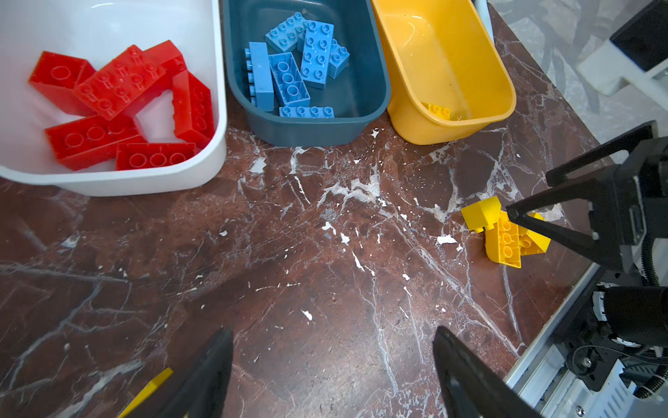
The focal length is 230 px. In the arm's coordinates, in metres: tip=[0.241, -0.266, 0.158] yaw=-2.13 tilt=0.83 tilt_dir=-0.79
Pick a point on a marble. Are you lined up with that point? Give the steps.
Marble: pixel (297, 253)
Where the gripper would land if lowered straight down: (294, 316)
Error right in the image ≈ 0.002 m
Error up in the image ≈ 0.058 m
Image right, in the arm's axes = (cos(yaw), sin(yaw)) = (cos(-2.13), sin(-2.13)) = (-0.531, -0.848)
Image up, in the arm's axes = (-sin(yaw), cos(yaw)) = (0.848, -0.531)
Move = error right × image right + error up × image up = 0.002 × (-0.531, -0.848) + 0.058 × (0.848, -0.531) = (0.048, -0.032) m
Target = tip + move = (0.241, -0.266) + (0.048, -0.032) = (0.289, -0.298) m
Distance to move = √(0.048² + (-0.032)²) = 0.058 m
Lined up (within 0.02 m)? 0.058 ≥ 0.02, so no
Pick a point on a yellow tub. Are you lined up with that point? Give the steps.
Yellow tub: pixel (446, 68)
Where the gripper would land if lowered straight down: (294, 316)
Error right in the image ≈ 0.226 m
Error up in the image ≈ 0.338 m
Image right, in the arm's axes = (cos(yaw), sin(yaw)) = (cos(-2.13), sin(-2.13)) = (-0.531, -0.848)
Image up, in the arm's axes = (-sin(yaw), cos(yaw)) = (0.848, -0.531)
Move = error right × image right + error up × image up = 0.226 × (-0.531, -0.848) + 0.338 × (0.848, -0.531) = (0.167, -0.371) m
Target = tip + move = (0.241, -0.266) + (0.167, -0.371) = (0.408, -0.637) m
Distance to move = √(0.167² + (-0.371)²) = 0.407 m
Lined up (within 0.02 m)? 0.407 ≥ 0.02, so no
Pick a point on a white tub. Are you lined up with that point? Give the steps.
White tub: pixel (89, 29)
Where the gripper would land if lowered straight down: (294, 316)
Error right in the image ≈ -0.234 m
Error up in the image ≈ 0.275 m
Image right, in the arm's axes = (cos(yaw), sin(yaw)) = (cos(-2.13), sin(-2.13)) = (-0.531, -0.848)
Image up, in the arm's axes = (-sin(yaw), cos(yaw)) = (0.848, -0.531)
Move = error right × image right + error up × image up = -0.234 × (-0.531, -0.848) + 0.275 × (0.848, -0.531) = (0.357, 0.052) m
Target = tip + move = (0.241, -0.266) + (0.357, 0.052) = (0.598, -0.214) m
Distance to move = √(0.357² + 0.052²) = 0.361 m
Lined up (within 0.02 m)? 0.361 ≥ 0.02, so no
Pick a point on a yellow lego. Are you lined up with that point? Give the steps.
Yellow lego: pixel (481, 214)
Where the gripper would land if lowered straight down: (294, 316)
Error right in the image ≈ 0.217 m
Error up in the image ≈ 0.103 m
Image right, in the arm's axes = (cos(yaw), sin(yaw)) = (cos(-2.13), sin(-2.13)) = (-0.531, -0.848)
Image up, in the arm's axes = (-sin(yaw), cos(yaw)) = (0.848, -0.531)
Move = error right × image right + error up × image up = 0.217 × (-0.531, -0.848) + 0.103 × (0.848, -0.531) = (-0.028, -0.239) m
Target = tip + move = (0.241, -0.266) + (-0.028, -0.239) = (0.213, -0.505) m
Distance to move = √((-0.028)² + (-0.239)²) = 0.241 m
Lined up (within 0.02 m)? 0.241 ≥ 0.02, so no
